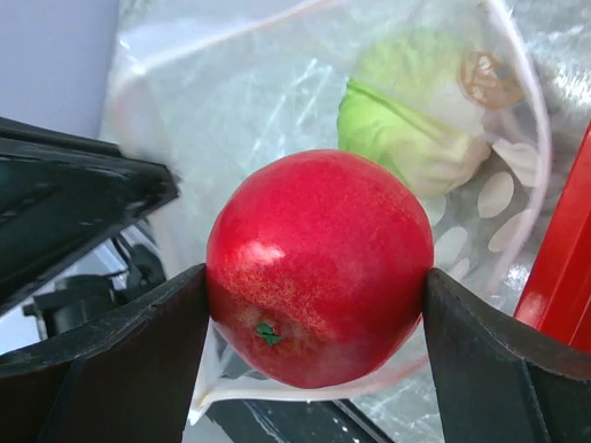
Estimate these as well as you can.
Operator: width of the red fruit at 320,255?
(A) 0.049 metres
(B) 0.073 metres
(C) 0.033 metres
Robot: B
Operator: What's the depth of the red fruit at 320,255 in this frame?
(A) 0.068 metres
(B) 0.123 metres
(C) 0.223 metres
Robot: B
